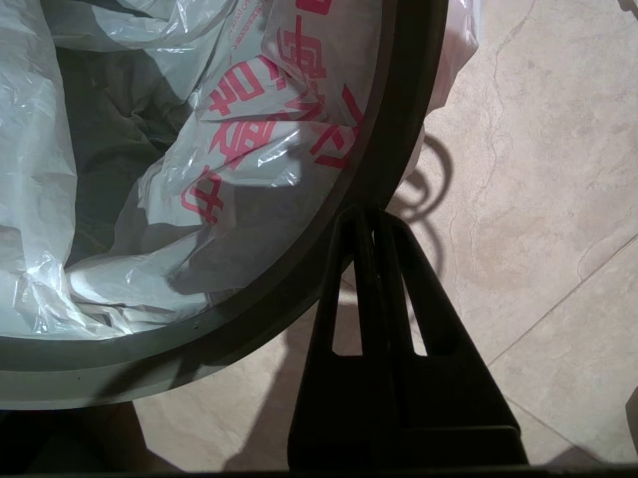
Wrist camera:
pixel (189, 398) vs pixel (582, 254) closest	pixel (582, 254)
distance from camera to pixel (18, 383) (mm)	151
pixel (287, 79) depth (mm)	143
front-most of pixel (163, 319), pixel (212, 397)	pixel (163, 319)
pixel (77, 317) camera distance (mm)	160
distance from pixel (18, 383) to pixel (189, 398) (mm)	394
